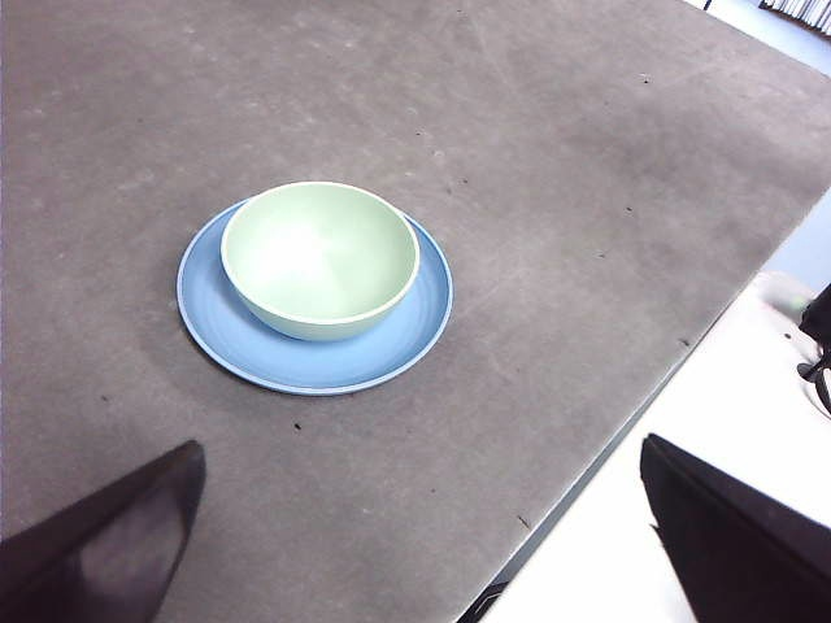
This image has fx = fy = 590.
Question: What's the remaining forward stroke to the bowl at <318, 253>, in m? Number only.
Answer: 0.348

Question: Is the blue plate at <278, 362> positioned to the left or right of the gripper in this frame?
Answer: left

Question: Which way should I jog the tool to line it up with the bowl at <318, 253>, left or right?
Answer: left

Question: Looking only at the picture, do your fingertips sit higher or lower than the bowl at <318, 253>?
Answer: lower

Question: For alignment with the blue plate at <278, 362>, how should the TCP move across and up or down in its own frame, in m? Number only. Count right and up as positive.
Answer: -0.104, -0.106

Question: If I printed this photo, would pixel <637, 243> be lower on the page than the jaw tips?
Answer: no

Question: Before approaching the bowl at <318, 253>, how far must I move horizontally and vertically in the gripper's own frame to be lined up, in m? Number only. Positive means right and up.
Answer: -0.086, -0.049

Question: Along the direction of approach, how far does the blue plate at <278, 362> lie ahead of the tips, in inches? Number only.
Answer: 10.6

